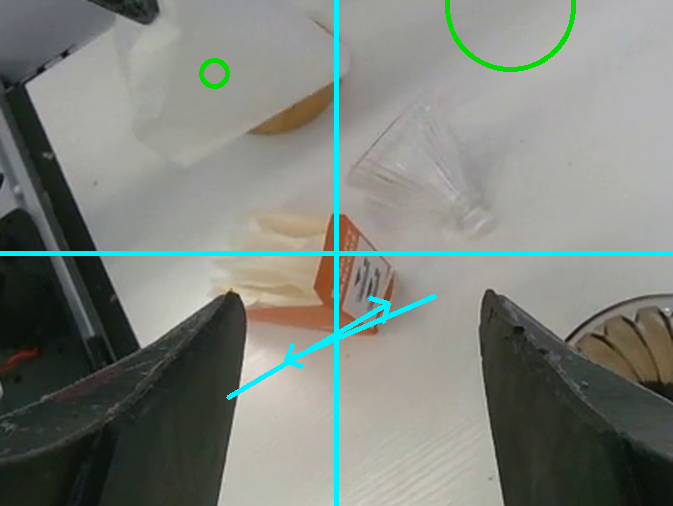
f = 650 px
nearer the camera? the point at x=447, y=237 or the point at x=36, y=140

The point at x=447, y=237

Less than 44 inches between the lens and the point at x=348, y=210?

Yes

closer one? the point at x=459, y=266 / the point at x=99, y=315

The point at x=459, y=266

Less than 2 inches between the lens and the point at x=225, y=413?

No

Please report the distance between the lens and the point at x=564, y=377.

3.7 inches

